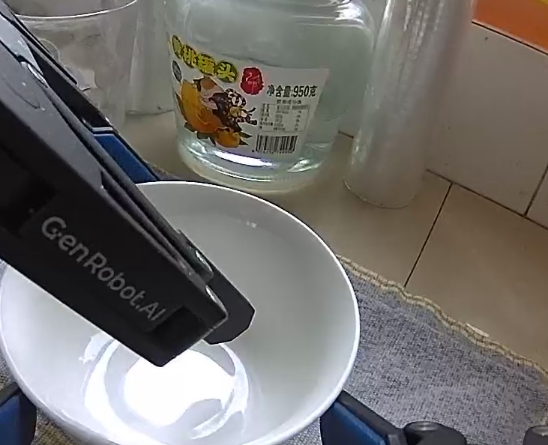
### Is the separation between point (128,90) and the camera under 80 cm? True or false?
true

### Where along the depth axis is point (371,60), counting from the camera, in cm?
29.6 cm

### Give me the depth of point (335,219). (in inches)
12.1 in

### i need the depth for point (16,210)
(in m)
0.077 m

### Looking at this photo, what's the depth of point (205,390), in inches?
6.5 in

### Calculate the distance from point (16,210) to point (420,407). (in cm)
18.3 cm

